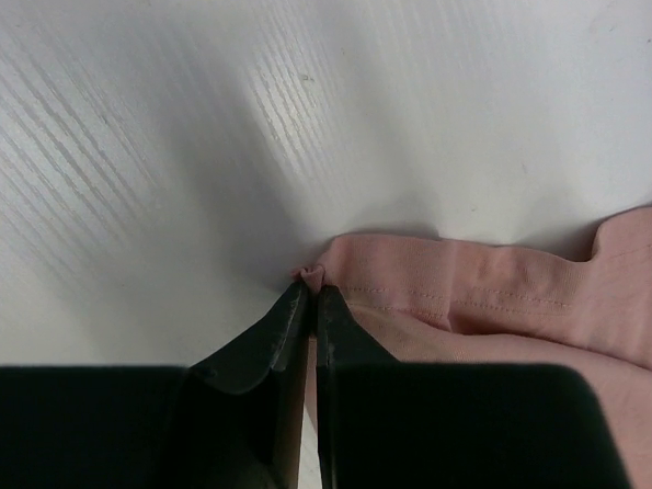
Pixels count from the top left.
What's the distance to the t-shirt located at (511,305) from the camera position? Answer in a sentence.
The camera sees the t-shirt located at (511,305) at a depth of 0.171m.
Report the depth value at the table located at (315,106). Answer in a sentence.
Measured from the camera, the table located at (315,106) is 0.129m away.
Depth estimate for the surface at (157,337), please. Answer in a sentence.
Measured from the camera, the surface at (157,337) is 0.144m away.
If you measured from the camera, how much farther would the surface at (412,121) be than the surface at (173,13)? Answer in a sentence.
How much farther the surface at (412,121) is than the surface at (173,13) from the camera: 0.028m.
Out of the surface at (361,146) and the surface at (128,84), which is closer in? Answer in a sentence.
In the comparison between the surface at (361,146) and the surface at (128,84), the closer to the camera is the surface at (128,84).
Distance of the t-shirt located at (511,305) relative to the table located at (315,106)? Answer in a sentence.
The distance from the table located at (315,106) to the t-shirt located at (511,305) is 0.110m.
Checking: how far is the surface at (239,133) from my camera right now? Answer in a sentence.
The surface at (239,133) lies at roughly 0.126m from the camera.
